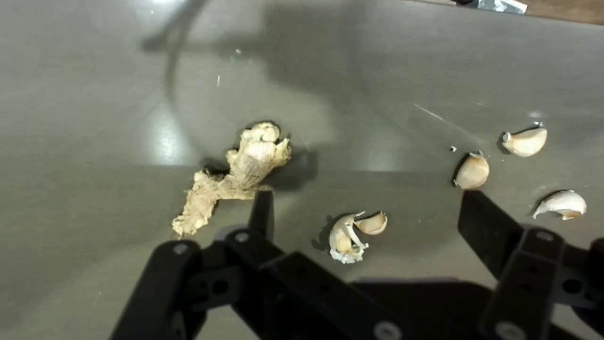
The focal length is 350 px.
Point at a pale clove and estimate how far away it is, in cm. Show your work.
Pixel: (525, 142)
Edge pixels: (504, 148), (547, 136)
Size in the image = sqrt((547 - 504)^2 + (148 - 136)^2) = 45 px
Physical size ≈ 3.4 cm
Distance from the camera = focal length * physical size / size in the image = 350 * 3.4 / 45 = 26.4 cm
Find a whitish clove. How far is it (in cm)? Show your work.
Pixel: (563, 204)
Edge pixels: (559, 190), (559, 214)
Size in the image = 214 - 190 = 24 px
Physical size ≈ 2.0 cm
Distance from the camera = focal length * physical size / size in the image = 350 * 2.0 / 24 = 29.2 cm
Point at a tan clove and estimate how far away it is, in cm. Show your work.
Pixel: (473, 171)
Edge pixels: (465, 189), (482, 155)
Size in the image = sqrt((482 - 465)^2 + (189 - 155)^2) = 38 px
Physical size ≈ 2.9 cm
Distance from the camera = focal length * physical size / size in the image = 350 * 2.9 / 38 = 26.7 cm
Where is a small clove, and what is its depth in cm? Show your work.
Pixel: (372, 223)
Edge pixels: (359, 229), (387, 219)
Size in the image = sqrt((387 - 359)^2 + (229 - 219)^2) = 30 px
Physical size ≈ 2.3 cm
Distance from the camera = focal length * physical size / size in the image = 350 * 2.3 / 30 = 26.8 cm
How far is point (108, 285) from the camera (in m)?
0.270
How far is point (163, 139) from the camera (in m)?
0.233
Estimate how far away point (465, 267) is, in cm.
31.3
